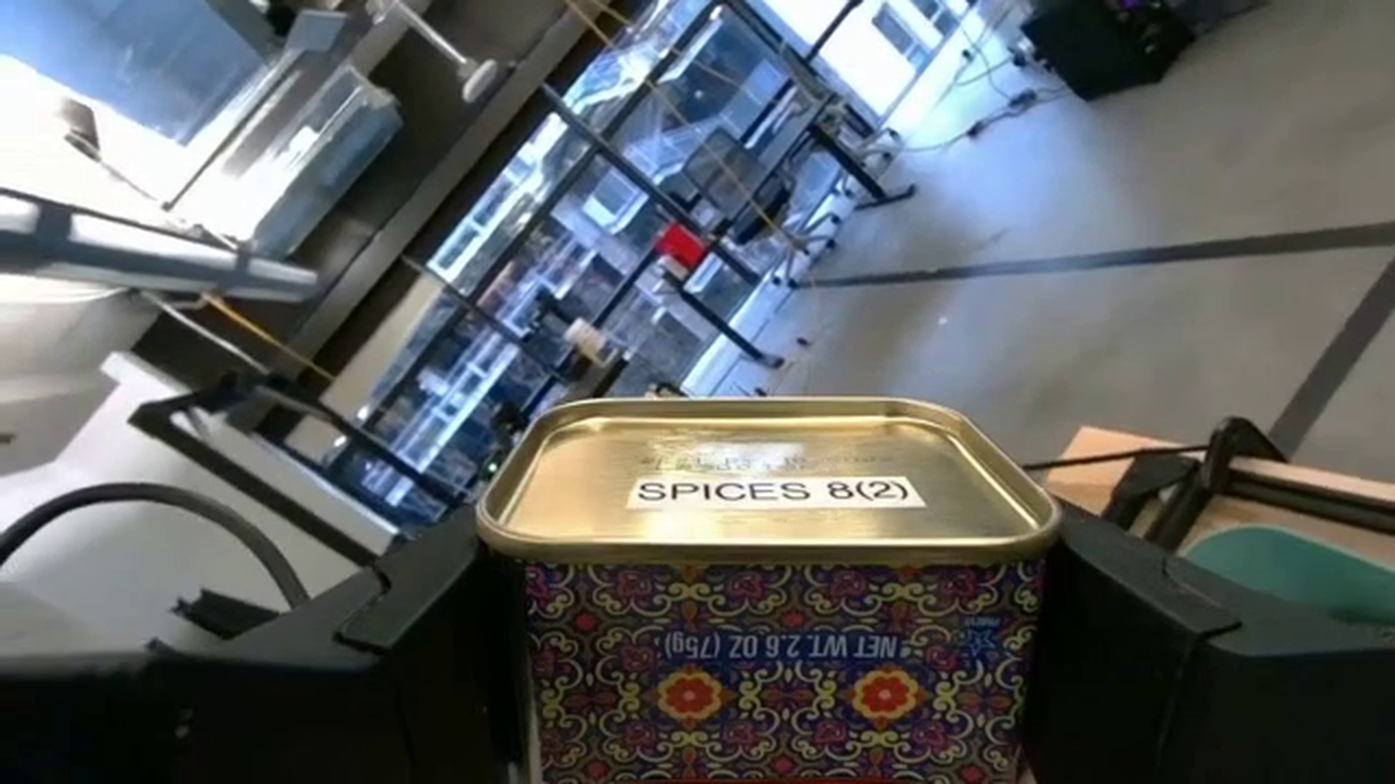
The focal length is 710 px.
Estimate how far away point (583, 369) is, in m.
3.309
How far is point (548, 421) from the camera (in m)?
0.103
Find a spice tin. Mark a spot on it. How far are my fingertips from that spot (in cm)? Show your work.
Where the fingertips would meet: at (762, 508), depth: about 10.9 cm
Spice tin: at (777, 547), depth: about 7.5 cm
Forward = object depth - fingertip depth = 7.5 - 10.9 = -3.4 cm
Right of the fingertips: about -0.2 cm
Down from the fingertips: about -0.2 cm
Straight-line distance = sqrt(forward^2 + right^2 + down^2) = sqrt((-3.4)^2 + (-0.2)^2 + (-0.2)^2) = 3.4 cm
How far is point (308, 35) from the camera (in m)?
2.776
